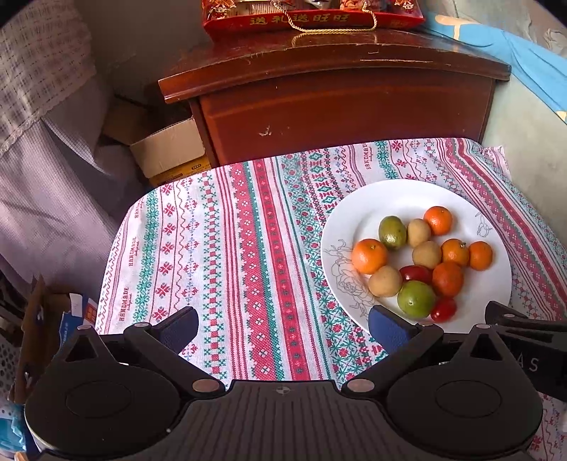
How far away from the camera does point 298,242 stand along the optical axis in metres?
0.27

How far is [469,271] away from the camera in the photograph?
0.22m

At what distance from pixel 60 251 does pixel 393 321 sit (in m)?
0.50

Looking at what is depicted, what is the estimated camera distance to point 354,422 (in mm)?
46

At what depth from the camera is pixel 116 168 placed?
359mm

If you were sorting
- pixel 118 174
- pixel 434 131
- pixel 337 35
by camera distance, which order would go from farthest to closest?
1. pixel 118 174
2. pixel 434 131
3. pixel 337 35

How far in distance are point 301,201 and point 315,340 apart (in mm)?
162

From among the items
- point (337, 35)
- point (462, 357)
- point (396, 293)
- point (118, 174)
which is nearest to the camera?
point (462, 357)

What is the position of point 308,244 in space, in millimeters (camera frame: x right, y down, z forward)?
(24, -2, 269)

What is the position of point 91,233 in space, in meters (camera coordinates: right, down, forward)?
(-0.328, -0.021, 0.363)

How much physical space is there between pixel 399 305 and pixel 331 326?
60mm

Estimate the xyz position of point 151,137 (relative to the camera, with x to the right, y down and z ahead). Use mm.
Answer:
(-223, -180, 374)

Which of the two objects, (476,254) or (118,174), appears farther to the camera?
(118,174)

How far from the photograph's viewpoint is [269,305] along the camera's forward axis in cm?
23.3

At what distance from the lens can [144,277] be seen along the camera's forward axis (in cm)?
26.9

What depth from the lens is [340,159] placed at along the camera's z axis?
1.052 ft

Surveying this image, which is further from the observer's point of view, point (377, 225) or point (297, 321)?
point (377, 225)

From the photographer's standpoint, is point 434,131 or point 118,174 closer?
point 434,131

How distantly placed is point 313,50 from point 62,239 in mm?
467

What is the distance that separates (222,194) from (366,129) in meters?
0.20

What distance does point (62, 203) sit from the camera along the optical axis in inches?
12.00

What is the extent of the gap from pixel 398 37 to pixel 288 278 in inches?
14.01

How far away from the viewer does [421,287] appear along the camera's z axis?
7.55 inches
